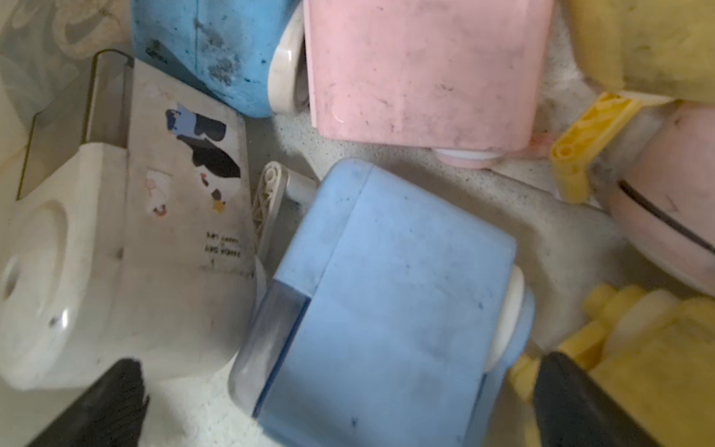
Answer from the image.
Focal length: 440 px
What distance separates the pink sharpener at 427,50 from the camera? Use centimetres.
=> 13.3
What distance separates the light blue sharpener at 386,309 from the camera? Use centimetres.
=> 12.9
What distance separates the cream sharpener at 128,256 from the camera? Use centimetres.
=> 11.8
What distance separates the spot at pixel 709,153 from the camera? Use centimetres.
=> 14.0
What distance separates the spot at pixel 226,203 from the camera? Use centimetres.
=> 14.6
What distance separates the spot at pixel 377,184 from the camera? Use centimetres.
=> 13.9
